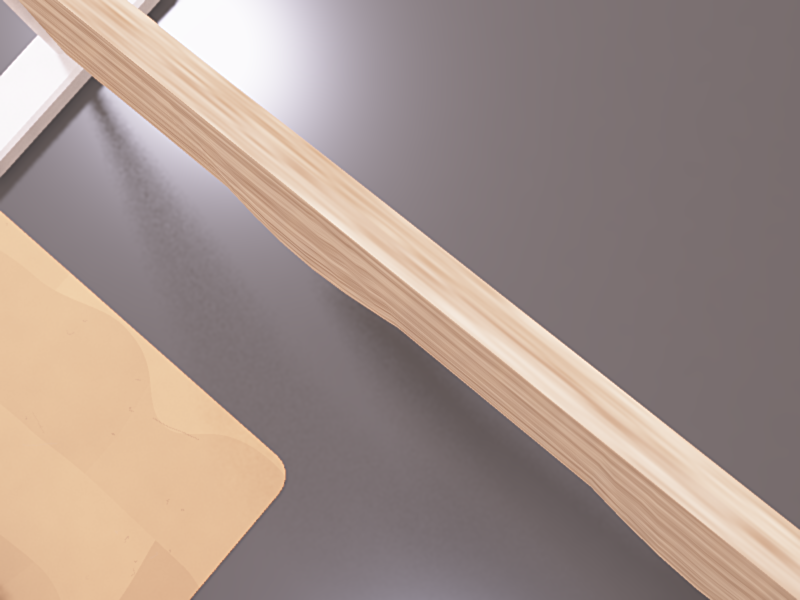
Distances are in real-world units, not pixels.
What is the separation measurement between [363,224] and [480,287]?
3.1cm

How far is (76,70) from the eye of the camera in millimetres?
608

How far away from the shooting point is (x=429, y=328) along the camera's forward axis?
34.7 centimetres

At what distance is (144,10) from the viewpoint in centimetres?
61.6

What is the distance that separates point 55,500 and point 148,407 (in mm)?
54

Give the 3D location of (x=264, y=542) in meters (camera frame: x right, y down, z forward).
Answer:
(-0.053, 0.095, 0.541)

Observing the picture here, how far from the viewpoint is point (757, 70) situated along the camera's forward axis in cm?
55.1

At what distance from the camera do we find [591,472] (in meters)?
0.35

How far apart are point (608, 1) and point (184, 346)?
22.8cm

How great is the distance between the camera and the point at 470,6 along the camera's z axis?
0.59 m

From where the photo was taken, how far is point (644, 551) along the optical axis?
50.8 cm

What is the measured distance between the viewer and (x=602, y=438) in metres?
0.29

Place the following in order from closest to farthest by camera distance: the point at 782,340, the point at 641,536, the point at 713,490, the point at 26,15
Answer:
the point at 713,490, the point at 641,536, the point at 782,340, the point at 26,15

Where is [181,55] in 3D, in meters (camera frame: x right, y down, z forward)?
(-0.053, -0.059, 0.334)

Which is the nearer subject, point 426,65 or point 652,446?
point 652,446

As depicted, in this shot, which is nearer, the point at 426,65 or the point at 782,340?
the point at 782,340

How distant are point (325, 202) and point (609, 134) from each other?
0.875ft

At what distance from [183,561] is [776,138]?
28.7 centimetres

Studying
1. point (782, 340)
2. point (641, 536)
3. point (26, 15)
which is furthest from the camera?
point (26, 15)

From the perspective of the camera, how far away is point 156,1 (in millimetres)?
618

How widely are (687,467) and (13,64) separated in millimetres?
430

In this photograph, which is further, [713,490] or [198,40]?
[198,40]

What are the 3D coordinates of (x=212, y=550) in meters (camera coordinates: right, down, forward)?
(-0.074, 0.099, 0.544)
